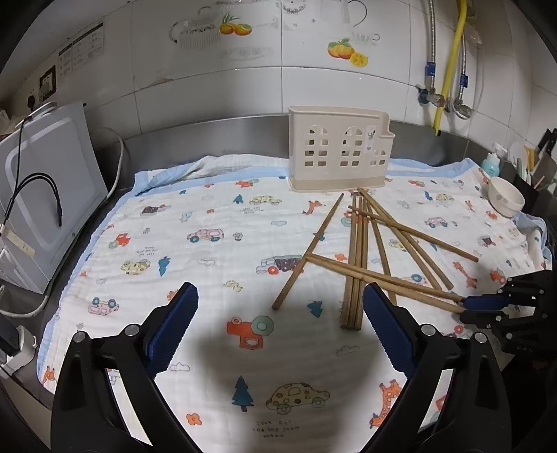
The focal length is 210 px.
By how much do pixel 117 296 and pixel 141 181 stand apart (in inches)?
11.50

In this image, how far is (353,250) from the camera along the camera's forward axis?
259mm

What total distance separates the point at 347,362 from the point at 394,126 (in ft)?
1.693

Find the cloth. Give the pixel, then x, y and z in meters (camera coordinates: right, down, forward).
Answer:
[209,243], at (-0.095, 0.024, 0.272)

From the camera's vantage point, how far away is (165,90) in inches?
13.45

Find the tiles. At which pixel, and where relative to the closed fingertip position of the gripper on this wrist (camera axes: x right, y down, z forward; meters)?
(347,87), offset (0.152, -0.347, 0.266)

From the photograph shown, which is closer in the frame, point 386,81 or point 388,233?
point 388,233

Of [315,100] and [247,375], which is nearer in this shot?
[247,375]

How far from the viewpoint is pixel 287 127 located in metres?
0.416

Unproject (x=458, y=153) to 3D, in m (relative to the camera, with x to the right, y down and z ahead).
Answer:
(0.592, -0.242, 0.502)

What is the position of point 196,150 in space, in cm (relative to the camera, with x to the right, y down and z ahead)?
(-18.1, -16.1, 41.5)

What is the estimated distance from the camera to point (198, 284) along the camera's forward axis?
22.2 cm

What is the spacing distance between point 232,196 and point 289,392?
0.305 metres

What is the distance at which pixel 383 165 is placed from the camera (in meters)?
0.364

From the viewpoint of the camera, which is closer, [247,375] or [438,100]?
[247,375]

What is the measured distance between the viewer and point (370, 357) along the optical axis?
15.5 centimetres

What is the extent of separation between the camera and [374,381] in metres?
0.136

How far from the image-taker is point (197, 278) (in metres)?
0.228

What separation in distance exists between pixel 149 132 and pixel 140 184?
118 millimetres
